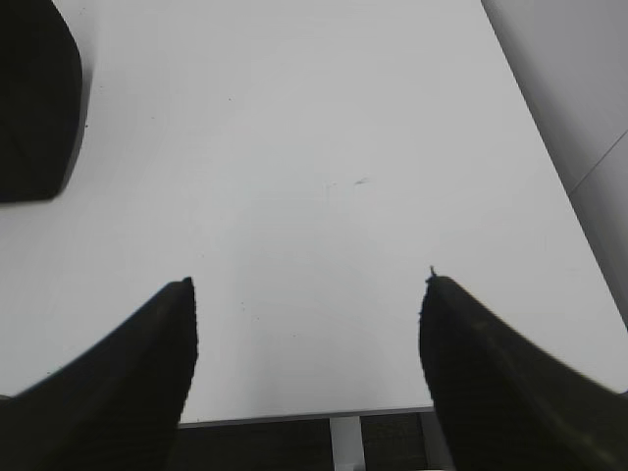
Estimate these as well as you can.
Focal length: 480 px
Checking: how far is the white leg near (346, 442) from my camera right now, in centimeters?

Roughly 92.2 centimeters.

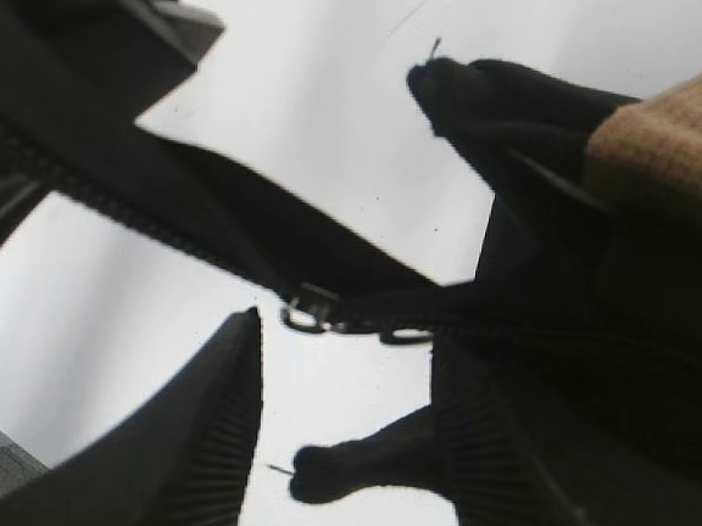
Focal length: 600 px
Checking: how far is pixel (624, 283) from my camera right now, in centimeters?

Roughly 9.9 centimeters.

